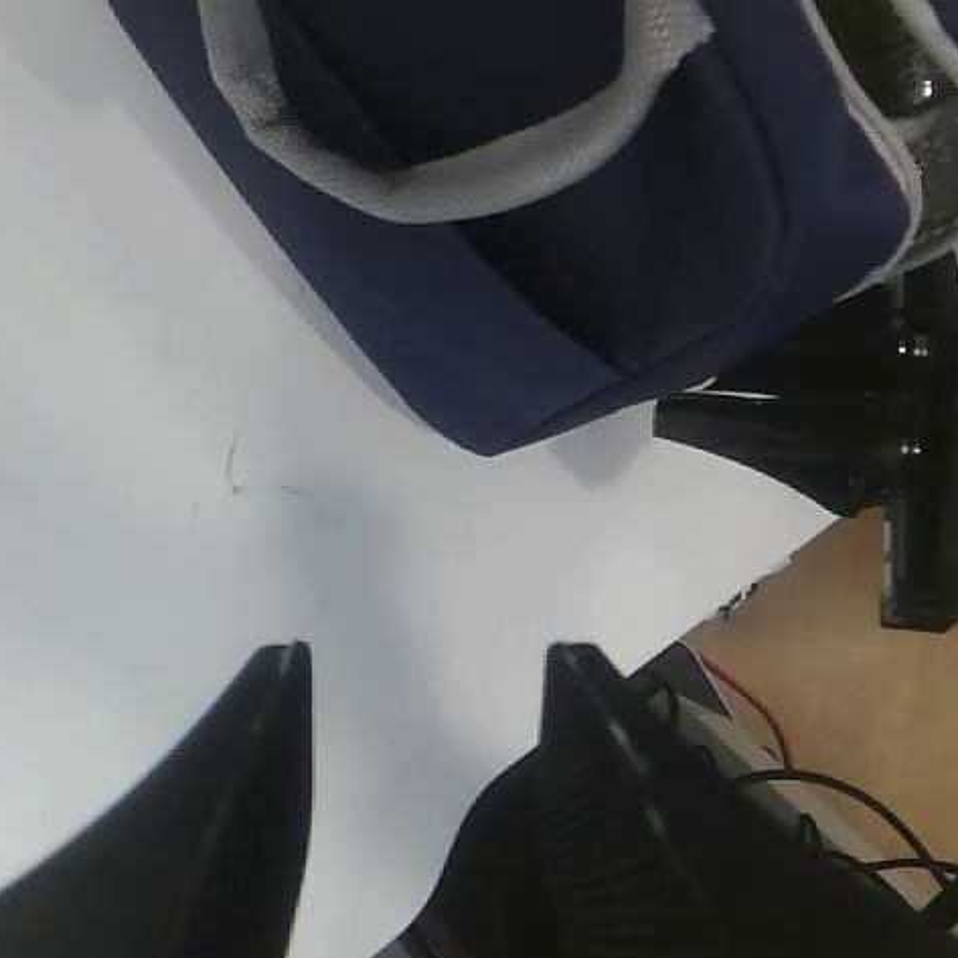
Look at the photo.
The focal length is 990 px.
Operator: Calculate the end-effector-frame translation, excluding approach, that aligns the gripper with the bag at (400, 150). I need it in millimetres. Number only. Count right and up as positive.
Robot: [-7, 57]
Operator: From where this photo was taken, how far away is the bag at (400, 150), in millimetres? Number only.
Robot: 246
